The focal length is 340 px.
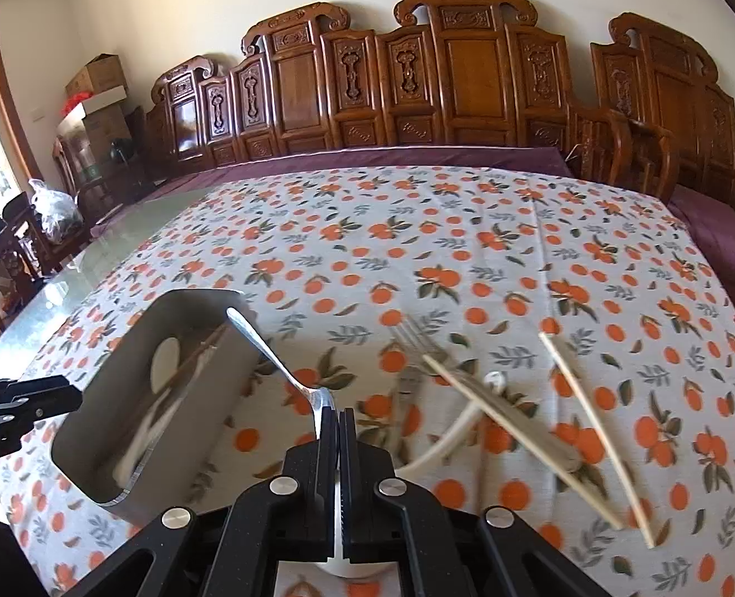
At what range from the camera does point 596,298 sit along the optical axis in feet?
0.948

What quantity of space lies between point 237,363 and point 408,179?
1.490 ft

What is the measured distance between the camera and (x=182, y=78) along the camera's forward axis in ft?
4.406

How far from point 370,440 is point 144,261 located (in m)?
0.535

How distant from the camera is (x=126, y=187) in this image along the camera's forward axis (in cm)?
151.1

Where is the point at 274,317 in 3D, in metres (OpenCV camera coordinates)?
(-0.092, 0.019, 0.332)

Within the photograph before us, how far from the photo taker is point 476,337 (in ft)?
0.900

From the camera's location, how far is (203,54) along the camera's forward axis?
4.178ft

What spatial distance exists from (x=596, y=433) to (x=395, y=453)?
146mm

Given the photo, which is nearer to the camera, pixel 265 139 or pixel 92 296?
pixel 92 296

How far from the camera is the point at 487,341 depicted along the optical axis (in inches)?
10.63

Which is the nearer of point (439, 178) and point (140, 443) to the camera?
point (140, 443)

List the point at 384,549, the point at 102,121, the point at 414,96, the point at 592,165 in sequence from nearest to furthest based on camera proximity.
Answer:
the point at 384,549 < the point at 592,165 < the point at 414,96 < the point at 102,121

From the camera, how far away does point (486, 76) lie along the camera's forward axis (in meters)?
0.976

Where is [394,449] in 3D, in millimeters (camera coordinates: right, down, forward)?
(19, 99, 209)

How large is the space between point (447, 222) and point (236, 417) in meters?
0.342

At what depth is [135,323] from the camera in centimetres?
27.3

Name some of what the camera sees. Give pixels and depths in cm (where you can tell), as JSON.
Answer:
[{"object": "metal fork", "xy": [455, 377], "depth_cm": 24.0}, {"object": "metal spoon", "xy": [272, 357]}, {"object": "tray", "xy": [183, 410], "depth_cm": 19.5}]
